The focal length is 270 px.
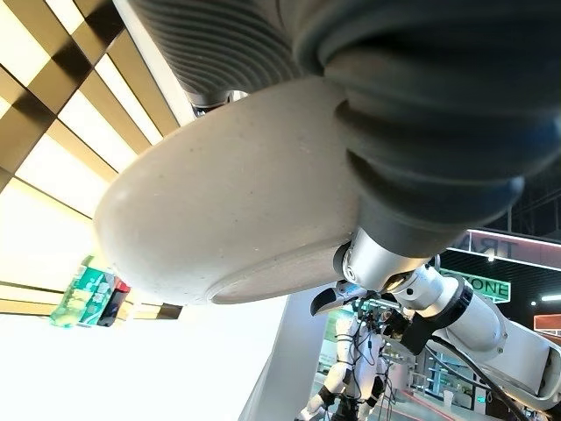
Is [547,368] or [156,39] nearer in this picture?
[156,39]

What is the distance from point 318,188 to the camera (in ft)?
0.277

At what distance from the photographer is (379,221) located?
0.087 metres

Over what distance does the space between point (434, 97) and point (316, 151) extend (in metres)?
0.036

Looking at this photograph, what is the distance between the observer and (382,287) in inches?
5.03

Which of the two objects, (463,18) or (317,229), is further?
(317,229)

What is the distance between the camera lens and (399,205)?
6.6 cm

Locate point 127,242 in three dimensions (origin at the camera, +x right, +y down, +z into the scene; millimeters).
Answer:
(-57, 6, 101)

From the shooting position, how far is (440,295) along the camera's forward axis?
0.315 metres

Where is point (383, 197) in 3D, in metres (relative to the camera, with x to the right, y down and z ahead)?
(0.024, -0.007, 0.068)

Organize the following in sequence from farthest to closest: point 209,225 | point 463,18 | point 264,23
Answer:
1. point 209,225
2. point 264,23
3. point 463,18

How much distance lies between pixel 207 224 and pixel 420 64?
7.3cm

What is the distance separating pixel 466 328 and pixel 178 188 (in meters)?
0.363

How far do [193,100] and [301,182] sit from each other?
0.061m

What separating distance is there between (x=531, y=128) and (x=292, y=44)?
2.05 inches

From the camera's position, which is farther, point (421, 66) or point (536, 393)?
point (536, 393)

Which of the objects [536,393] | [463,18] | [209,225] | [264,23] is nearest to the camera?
[463,18]

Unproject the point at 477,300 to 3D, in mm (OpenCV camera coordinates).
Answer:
(226, 88, 323)

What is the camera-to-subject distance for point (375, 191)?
0.069 meters

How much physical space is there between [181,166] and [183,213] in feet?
0.052

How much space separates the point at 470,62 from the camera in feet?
0.142

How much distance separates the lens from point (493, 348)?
0.325 metres

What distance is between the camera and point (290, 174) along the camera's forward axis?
0.266 feet
